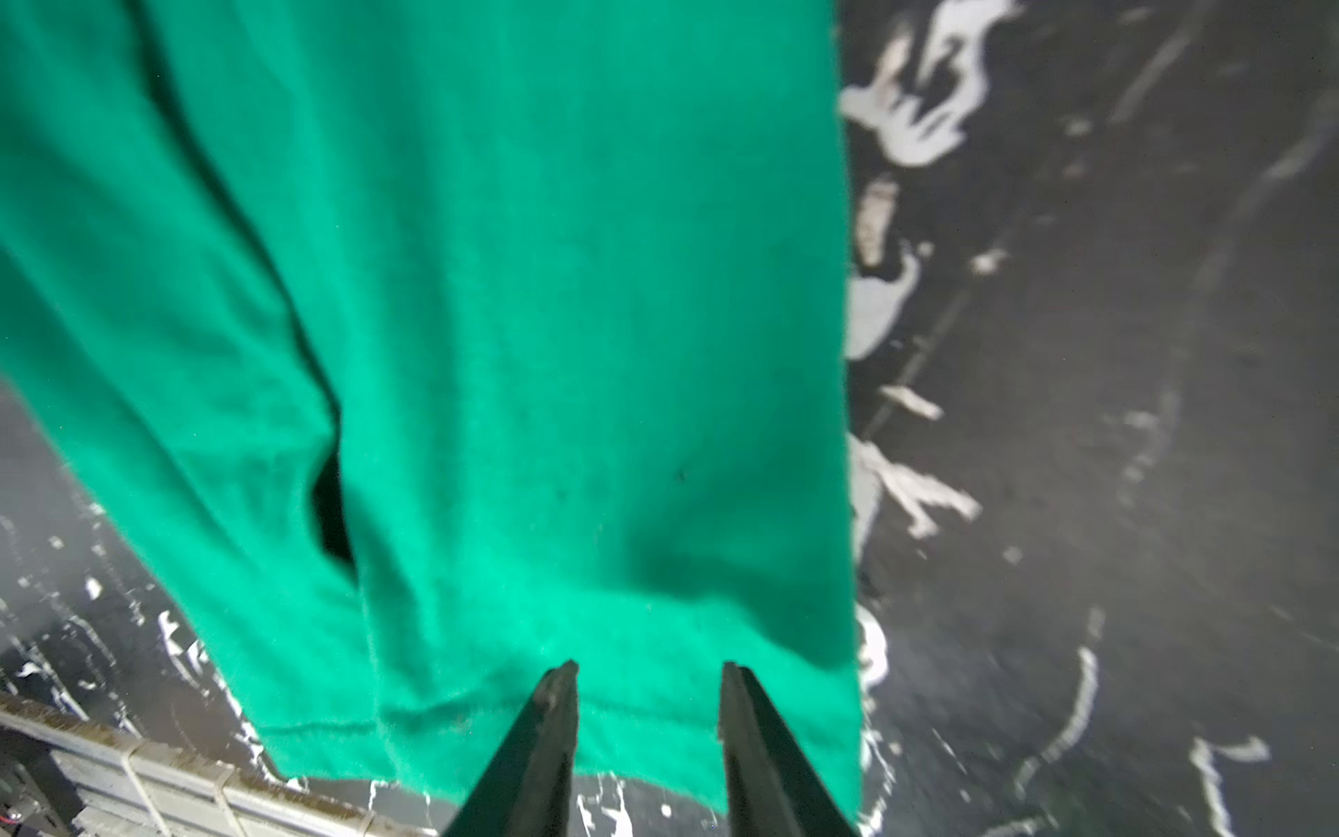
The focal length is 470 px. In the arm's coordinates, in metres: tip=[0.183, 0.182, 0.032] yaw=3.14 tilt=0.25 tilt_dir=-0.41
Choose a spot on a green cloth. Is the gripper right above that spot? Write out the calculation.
Green cloth: at (462, 242)
Where the gripper would land: (672, 614)
Offset right in the image ≈ -0.041 m
Offset up in the image ≈ 0.079 m
Image right, in the arm's axes = (cos(yaw), sin(yaw)) = (cos(3.14), sin(3.14)) = (-1.000, 0.002)
Image up, in the arm's axes = (-sin(yaw), cos(yaw)) = (-0.002, -1.000)
Move = offset right × image right + offset up × image up = -0.041 × (-1.000, 0.002) + 0.079 × (-0.002, -1.000) = (0.041, -0.079) m
Goal = tip + move = (0.183, 0.182) + (0.041, -0.079) = (0.224, 0.103) m
Length of the move = √(0.041² + (-0.079)²) = 0.089 m
Lined up (within 0.02 m)? 0.089 ≥ 0.02, so no
